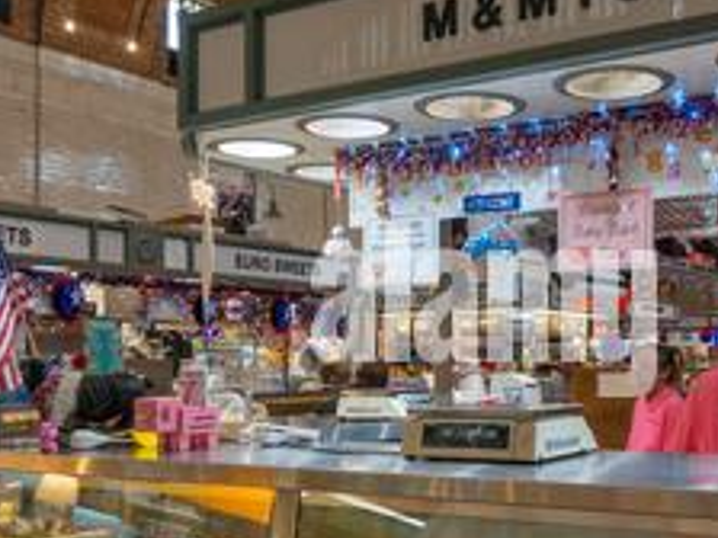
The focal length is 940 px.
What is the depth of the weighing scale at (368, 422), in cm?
289.5
